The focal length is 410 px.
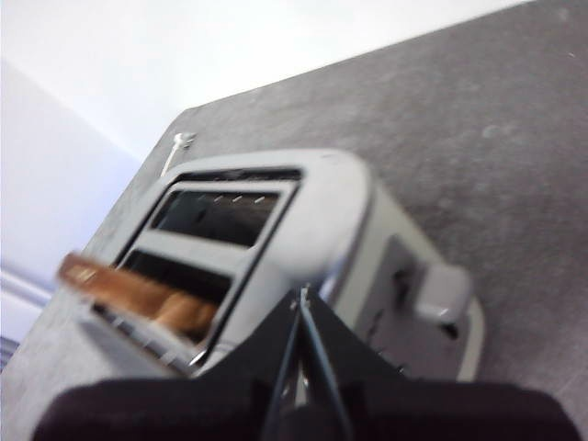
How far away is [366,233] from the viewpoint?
0.629 feet

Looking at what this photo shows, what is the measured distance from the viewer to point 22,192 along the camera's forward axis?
1246 millimetres

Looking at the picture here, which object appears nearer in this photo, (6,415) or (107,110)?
(6,415)

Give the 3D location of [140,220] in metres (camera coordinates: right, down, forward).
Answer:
(-0.128, 0.001, 0.330)

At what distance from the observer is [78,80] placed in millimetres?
1154

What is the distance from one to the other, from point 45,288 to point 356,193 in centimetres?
142.0

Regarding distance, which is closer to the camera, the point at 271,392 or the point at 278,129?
the point at 271,392

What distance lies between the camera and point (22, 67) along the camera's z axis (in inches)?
47.55

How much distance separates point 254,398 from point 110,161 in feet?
4.91

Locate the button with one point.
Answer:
(443, 292)

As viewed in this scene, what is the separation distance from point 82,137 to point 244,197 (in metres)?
1.29

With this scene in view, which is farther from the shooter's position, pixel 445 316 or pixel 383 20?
pixel 383 20

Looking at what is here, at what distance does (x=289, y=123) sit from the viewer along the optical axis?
2.220 feet

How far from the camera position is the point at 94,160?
136.5cm

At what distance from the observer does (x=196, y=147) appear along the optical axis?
0.88 metres

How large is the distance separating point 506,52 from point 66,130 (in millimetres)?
1283

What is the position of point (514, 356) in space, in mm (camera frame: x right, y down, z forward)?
(145, 93, 282)

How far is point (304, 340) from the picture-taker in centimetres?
11.2
